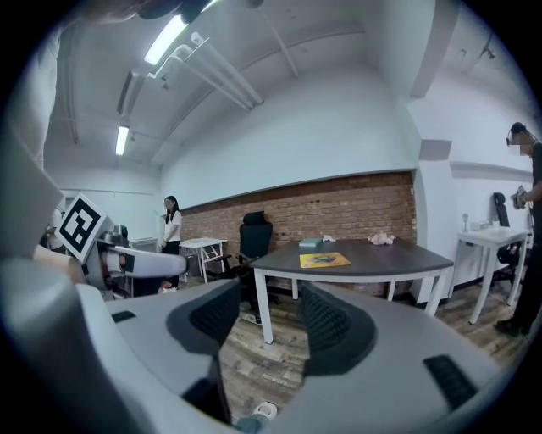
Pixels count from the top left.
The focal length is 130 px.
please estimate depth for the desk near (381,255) Depth: 65 centimeters.
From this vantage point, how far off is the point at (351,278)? Close to 53 centimeters.
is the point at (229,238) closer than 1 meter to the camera no
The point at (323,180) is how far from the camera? Maybe 134 centimeters.
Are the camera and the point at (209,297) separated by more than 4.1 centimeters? yes
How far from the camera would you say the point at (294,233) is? The point at (294,233) sits about 149 centimeters away.
